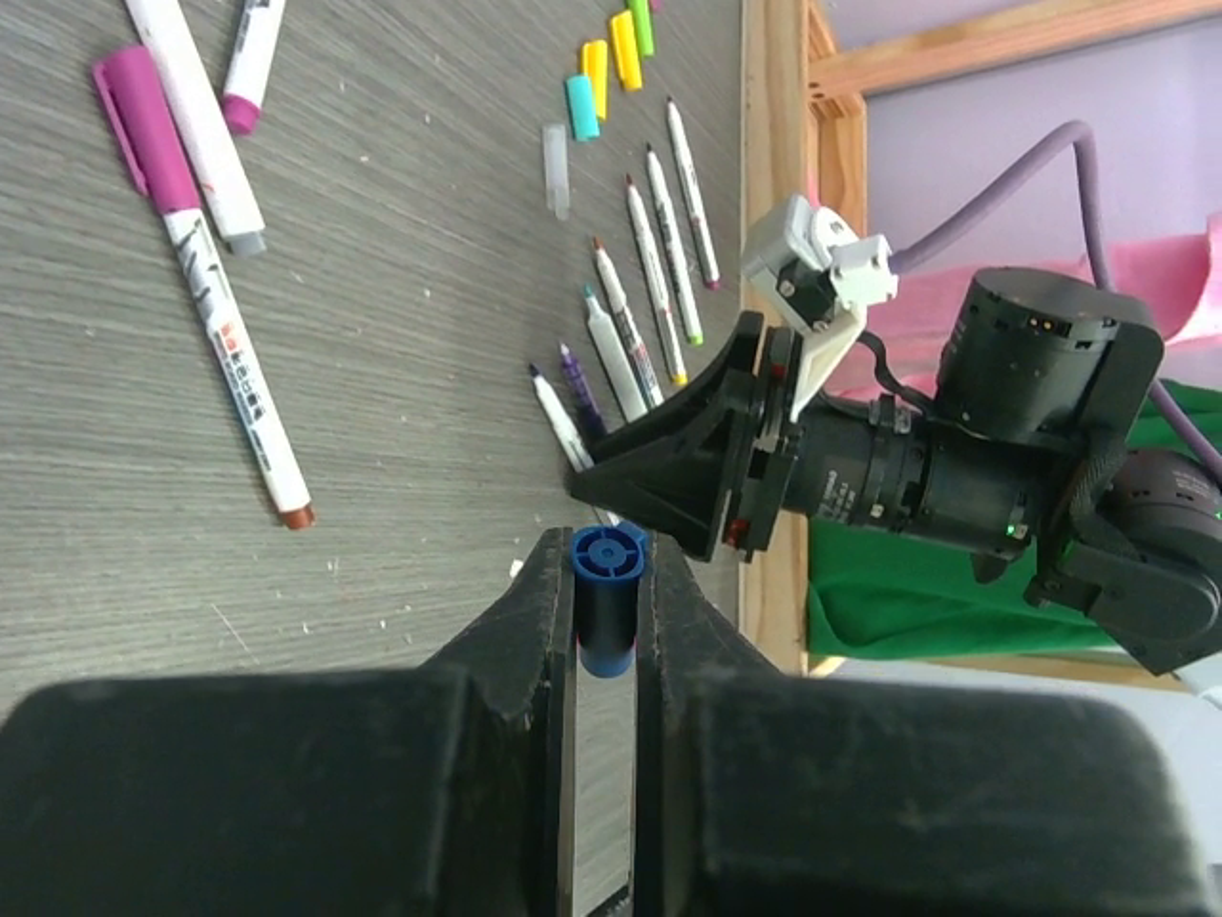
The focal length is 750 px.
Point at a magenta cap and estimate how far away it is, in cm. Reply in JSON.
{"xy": [125, 77], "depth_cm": 19.3}
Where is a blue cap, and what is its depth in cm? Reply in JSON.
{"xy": [579, 90], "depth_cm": 38.5}
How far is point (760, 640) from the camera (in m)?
0.592
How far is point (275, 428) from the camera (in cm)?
23.1
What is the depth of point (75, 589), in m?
0.191
